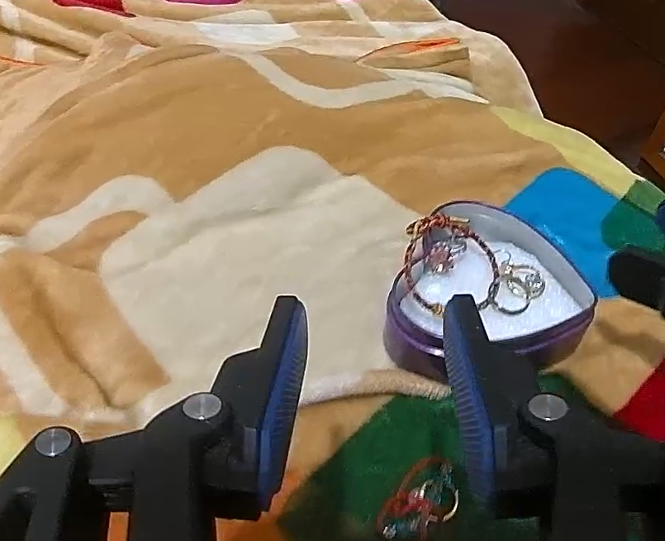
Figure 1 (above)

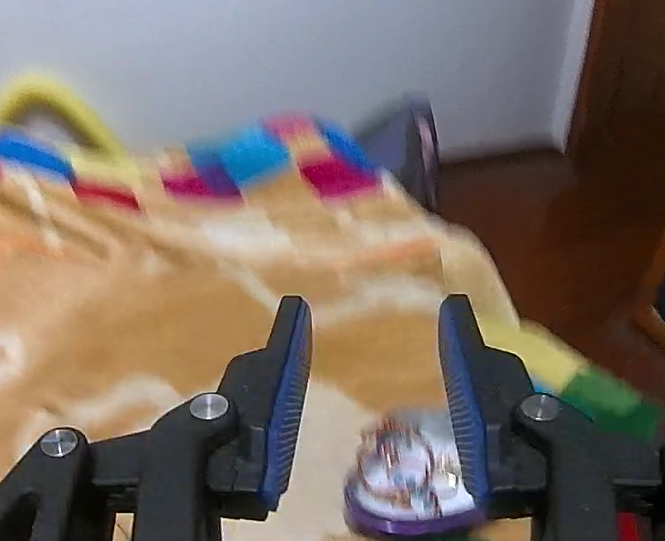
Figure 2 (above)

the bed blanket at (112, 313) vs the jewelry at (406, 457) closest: The jewelry
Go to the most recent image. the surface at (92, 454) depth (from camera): 3.1 inches
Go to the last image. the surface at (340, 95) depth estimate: 62.9 inches
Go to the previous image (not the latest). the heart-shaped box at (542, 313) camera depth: 9.1 inches
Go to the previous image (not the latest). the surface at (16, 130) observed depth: 13.3 inches
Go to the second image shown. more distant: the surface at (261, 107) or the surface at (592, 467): The surface at (261, 107)
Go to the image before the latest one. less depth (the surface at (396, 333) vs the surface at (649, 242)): The surface at (396, 333)
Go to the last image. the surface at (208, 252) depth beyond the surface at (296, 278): 5.0 inches
